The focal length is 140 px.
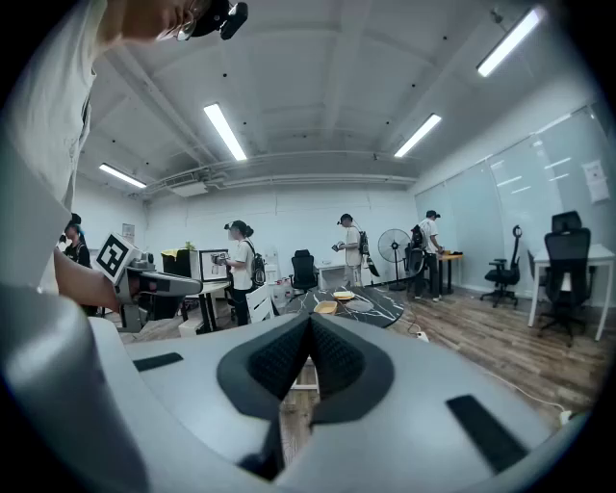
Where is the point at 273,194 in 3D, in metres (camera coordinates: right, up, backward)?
(-0.906, 1.248, -3.474)

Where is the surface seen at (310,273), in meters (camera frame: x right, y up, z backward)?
(0.008, -0.655, -3.218)

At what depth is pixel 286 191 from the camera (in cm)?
349.9

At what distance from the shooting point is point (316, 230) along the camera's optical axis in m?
3.47

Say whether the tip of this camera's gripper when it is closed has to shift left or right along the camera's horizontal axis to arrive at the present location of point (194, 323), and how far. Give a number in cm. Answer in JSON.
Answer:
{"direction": "left", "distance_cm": 155.0}

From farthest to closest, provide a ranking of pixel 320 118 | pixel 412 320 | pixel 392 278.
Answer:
pixel 392 278 → pixel 320 118 → pixel 412 320

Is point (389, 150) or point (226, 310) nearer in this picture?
point (226, 310)

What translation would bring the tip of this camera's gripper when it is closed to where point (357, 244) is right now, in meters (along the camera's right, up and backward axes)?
(0.818, 0.065, -2.304)

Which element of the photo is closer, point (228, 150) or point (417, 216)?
point (228, 150)

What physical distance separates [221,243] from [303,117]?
339.7 centimetres

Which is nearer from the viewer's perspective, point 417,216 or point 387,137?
point 387,137

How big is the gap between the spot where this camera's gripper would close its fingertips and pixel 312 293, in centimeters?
121.4

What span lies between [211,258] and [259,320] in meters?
1.39

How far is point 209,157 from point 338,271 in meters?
4.03

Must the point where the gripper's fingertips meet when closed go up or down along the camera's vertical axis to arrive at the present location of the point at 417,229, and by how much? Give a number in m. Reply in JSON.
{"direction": "up", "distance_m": 0.311}

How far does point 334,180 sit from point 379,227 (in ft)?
5.51

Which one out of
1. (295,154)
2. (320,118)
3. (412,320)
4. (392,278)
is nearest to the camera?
(412,320)

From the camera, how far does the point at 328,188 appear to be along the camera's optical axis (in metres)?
3.57

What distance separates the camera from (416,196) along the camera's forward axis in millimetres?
3376

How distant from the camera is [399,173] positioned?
3.51 meters

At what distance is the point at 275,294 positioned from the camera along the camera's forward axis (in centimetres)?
286.4

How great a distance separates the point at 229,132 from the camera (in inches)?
60.77

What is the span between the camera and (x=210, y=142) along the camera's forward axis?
91.70 inches

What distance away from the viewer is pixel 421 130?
1.61 meters

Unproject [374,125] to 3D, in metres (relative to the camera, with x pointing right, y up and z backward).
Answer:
(1.465, 2.696, -2.579)

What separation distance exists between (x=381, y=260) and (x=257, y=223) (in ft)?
10.73

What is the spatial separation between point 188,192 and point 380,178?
190.90 inches
